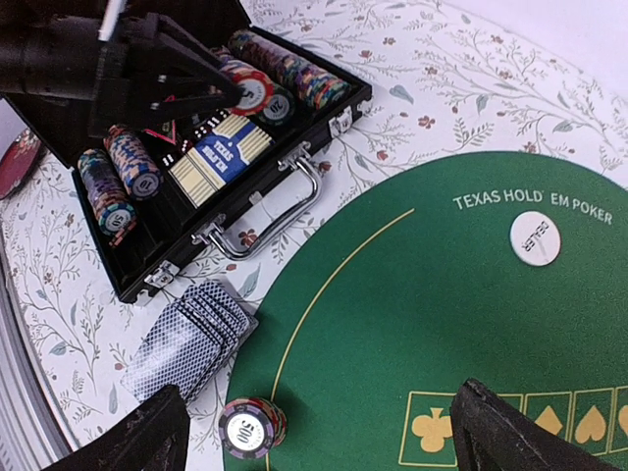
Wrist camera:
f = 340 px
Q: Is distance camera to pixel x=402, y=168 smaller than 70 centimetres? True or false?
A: true
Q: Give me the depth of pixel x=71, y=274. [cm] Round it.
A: about 31 centimetres
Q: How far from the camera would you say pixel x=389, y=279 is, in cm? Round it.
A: about 25 centimetres
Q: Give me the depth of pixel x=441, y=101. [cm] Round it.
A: about 31 centimetres
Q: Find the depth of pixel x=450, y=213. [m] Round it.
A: about 0.26 metres
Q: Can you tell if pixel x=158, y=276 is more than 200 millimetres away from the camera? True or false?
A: true
